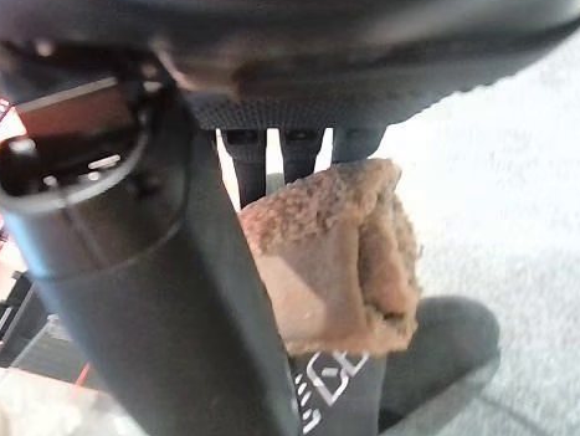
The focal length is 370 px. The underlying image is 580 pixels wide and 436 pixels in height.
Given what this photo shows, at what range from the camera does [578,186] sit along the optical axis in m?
0.482

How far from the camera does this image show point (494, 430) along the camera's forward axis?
0.409 m

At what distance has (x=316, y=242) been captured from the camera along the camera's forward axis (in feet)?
0.420

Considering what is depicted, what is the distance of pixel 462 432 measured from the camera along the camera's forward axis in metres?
0.424

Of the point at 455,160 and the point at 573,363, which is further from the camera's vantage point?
the point at 455,160

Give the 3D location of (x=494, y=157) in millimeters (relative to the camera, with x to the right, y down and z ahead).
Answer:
(303, -90, 585)

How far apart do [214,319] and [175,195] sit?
0.027 metres

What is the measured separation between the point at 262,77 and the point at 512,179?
1.901ft

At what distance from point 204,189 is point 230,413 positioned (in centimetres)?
5.4

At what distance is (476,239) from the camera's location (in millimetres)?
530

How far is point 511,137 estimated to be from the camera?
1.922ft

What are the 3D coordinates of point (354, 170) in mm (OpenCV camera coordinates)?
(21, -15, 124)

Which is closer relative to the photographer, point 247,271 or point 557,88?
point 247,271

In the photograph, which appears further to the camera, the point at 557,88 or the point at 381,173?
the point at 557,88

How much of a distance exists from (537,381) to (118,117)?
49.5 centimetres

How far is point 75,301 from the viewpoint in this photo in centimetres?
6.1

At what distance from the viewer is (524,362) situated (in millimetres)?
424
